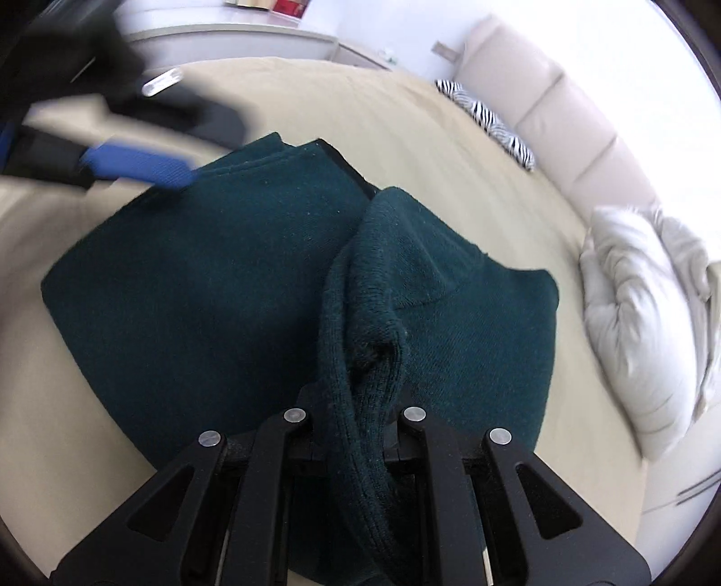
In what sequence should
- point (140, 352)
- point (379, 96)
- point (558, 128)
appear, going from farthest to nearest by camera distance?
point (558, 128) > point (379, 96) > point (140, 352)

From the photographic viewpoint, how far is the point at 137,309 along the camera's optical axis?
0.381ft

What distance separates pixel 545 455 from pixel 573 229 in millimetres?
1098

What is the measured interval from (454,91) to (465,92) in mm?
59

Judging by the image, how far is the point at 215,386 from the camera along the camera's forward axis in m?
0.122

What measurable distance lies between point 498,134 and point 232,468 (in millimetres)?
1297

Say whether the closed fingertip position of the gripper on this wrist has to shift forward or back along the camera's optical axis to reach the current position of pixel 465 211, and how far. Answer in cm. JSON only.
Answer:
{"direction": "forward", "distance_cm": 24.4}

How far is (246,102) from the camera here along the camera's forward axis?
0.889ft

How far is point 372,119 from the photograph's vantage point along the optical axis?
1.291ft

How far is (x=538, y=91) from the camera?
89.8 cm

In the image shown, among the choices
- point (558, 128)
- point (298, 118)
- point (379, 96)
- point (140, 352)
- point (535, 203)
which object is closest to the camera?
point (140, 352)

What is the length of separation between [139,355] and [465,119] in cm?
110.6

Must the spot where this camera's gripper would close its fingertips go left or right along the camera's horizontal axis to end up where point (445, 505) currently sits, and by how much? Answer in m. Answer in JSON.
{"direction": "right", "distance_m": 0.019}

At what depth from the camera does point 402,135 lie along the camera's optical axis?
410mm

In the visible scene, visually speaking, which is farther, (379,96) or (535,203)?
(535,203)

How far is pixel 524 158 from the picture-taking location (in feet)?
2.971

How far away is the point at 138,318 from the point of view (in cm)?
11.5

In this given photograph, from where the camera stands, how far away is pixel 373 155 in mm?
326

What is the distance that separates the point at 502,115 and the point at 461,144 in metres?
0.956

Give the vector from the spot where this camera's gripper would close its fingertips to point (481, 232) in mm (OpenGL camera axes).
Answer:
(184, 130, -236)

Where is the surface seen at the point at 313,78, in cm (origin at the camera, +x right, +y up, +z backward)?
(-7.2, 40.8, -40.2)

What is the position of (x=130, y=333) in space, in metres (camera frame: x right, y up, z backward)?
(-0.115, -0.019, -0.111)

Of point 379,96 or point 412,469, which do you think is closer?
point 412,469

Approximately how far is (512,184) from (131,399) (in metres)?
0.853

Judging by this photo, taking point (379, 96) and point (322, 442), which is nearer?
point (322, 442)

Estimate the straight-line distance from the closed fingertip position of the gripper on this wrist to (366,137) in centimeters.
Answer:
33.6

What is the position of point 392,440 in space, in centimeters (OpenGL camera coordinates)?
(1.2, -4.3, -7.7)
